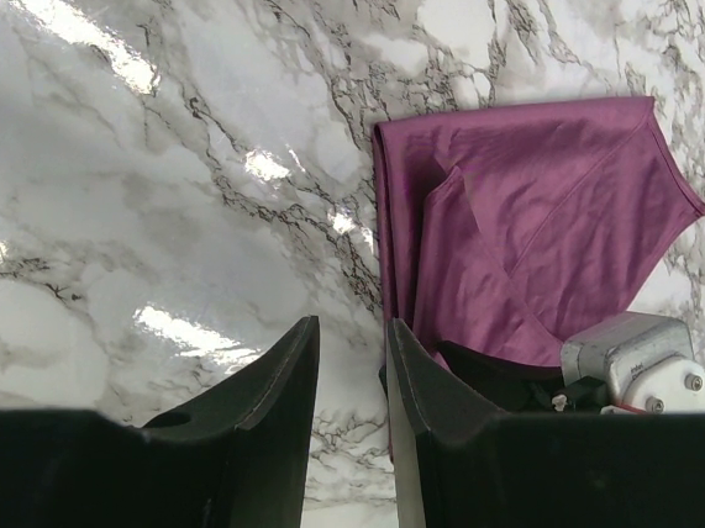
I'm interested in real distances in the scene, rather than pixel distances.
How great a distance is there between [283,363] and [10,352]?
0.582ft

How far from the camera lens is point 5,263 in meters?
0.205

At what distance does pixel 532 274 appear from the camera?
14.32 inches

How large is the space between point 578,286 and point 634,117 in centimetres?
13.9

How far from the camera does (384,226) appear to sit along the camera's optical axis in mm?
281

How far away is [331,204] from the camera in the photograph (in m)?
0.267

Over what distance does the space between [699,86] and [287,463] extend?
1.531 ft

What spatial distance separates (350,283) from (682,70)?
12.80 inches

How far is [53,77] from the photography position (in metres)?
0.193

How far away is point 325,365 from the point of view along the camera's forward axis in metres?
0.300

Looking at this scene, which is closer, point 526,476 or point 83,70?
point 526,476

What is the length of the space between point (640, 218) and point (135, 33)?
15.78 inches

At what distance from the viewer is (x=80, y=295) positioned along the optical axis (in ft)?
0.730

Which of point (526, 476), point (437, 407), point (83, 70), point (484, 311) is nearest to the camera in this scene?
point (526, 476)

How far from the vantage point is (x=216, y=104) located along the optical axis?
223 mm

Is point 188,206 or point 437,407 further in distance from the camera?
point 188,206

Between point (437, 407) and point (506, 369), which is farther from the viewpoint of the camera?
point (506, 369)

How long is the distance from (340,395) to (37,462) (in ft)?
0.955

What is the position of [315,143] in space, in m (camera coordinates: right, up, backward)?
(-0.019, 0.062, -0.251)

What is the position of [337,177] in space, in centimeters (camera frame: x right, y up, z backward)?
(-0.8, 4.7, -26.3)

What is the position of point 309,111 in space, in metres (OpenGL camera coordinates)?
(-0.022, 0.077, -0.244)

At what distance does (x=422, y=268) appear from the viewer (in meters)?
0.299

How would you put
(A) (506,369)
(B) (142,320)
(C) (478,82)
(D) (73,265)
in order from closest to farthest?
(D) (73,265) → (B) (142,320) → (A) (506,369) → (C) (478,82)
